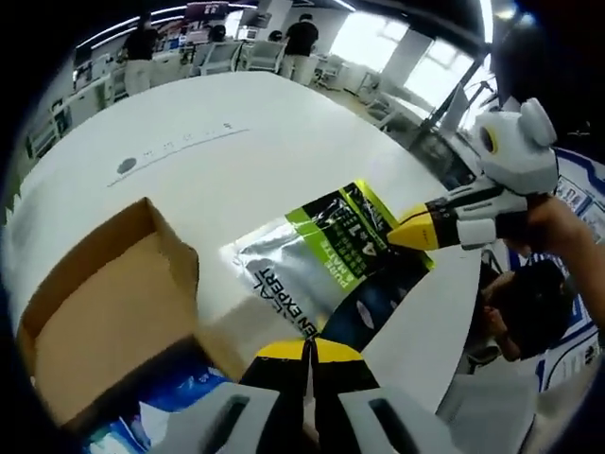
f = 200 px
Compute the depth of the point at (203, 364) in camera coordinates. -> It's about 108 millimetres away.
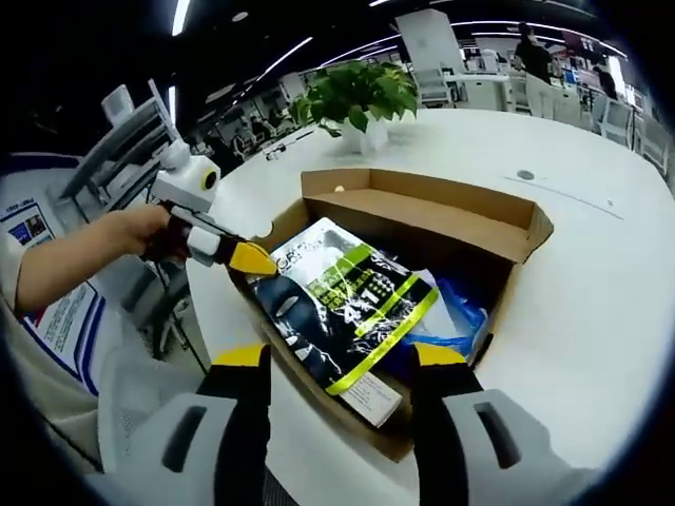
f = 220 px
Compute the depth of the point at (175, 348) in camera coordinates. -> It's about 1392 millimetres away.
